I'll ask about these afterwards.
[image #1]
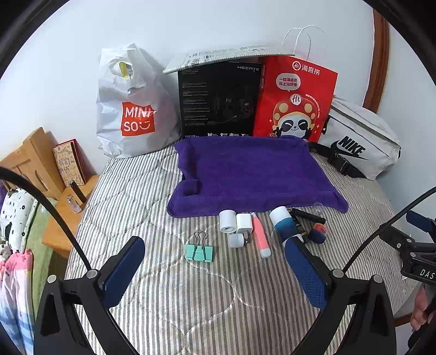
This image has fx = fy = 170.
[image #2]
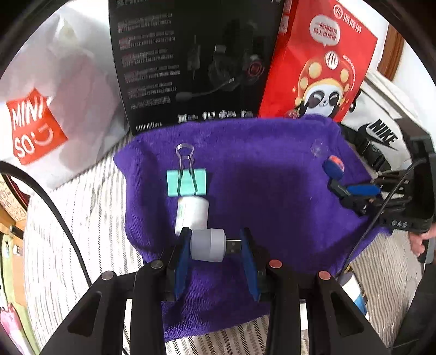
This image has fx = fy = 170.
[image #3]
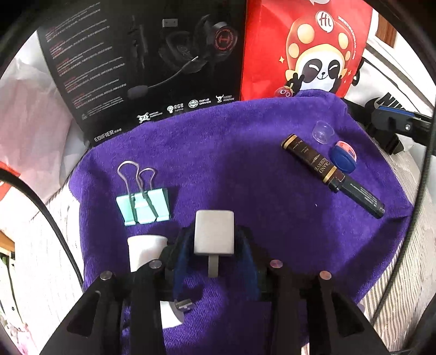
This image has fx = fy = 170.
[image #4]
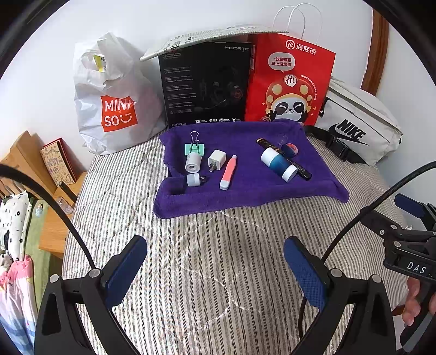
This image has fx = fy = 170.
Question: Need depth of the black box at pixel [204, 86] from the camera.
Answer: 34.4 centimetres

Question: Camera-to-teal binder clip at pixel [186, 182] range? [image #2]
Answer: 17.2 centimetres

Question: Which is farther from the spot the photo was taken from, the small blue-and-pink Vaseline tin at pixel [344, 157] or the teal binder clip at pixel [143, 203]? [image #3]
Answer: the small blue-and-pink Vaseline tin

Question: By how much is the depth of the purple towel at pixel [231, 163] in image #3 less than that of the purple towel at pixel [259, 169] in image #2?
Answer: 5.0 centimetres

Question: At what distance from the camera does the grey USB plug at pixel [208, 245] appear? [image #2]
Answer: 10.1 centimetres

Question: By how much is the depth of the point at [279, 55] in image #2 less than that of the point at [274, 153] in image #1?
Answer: 27.7 centimetres

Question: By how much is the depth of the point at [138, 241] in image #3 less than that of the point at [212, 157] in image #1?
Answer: 31.6 centimetres

